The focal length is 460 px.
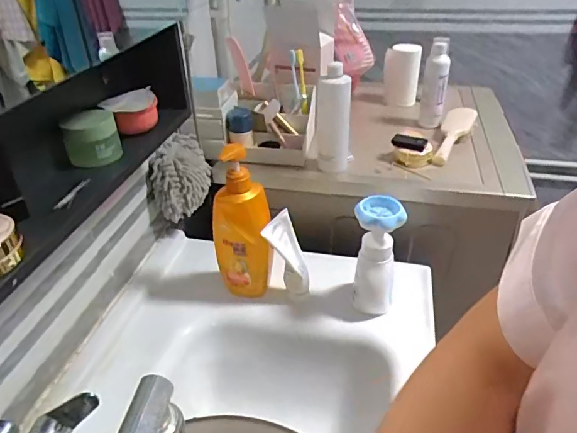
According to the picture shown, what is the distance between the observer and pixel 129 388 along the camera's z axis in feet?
2.18

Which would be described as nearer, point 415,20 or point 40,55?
point 415,20

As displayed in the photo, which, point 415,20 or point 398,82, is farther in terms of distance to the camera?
point 415,20

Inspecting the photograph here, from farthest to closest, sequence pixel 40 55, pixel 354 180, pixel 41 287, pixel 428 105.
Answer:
pixel 40 55, pixel 428 105, pixel 354 180, pixel 41 287

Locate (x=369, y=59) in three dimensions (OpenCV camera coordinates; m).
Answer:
(0.196, -0.377, 1.096)

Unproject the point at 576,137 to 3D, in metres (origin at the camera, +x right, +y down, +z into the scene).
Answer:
(1.311, -0.360, 2.077)

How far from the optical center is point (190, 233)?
90.7cm

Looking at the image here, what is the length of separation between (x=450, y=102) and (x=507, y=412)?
1.09 meters

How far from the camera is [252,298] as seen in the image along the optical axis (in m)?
0.79

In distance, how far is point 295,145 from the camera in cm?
90.5

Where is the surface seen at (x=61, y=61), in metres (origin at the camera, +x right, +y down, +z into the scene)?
(-1.075, -0.735, 2.160)

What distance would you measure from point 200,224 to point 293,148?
23.8cm

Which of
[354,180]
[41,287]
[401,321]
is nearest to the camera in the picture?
[41,287]

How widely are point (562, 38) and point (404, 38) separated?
0.68 m

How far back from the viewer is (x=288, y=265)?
29.41 inches

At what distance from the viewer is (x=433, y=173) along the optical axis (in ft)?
2.93

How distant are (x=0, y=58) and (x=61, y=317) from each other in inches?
84.79

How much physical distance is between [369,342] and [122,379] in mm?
371

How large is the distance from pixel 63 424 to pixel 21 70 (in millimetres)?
2286

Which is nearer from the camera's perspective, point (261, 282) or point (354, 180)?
point (261, 282)

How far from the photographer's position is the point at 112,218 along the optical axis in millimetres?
715

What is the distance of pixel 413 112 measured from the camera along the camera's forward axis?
1.16 m

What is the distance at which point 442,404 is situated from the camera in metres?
0.35
